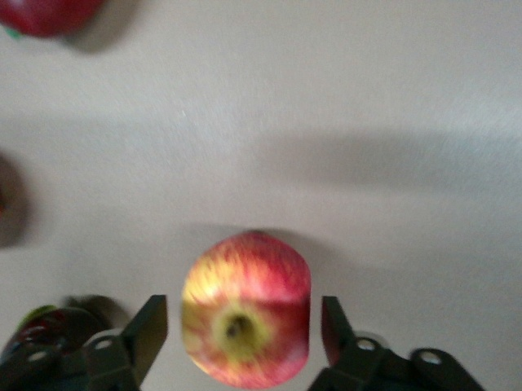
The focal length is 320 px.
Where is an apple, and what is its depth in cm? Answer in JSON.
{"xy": [245, 309], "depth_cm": 13.6}
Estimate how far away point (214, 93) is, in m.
0.181
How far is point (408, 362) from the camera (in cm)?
10.7
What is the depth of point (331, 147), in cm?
17.9
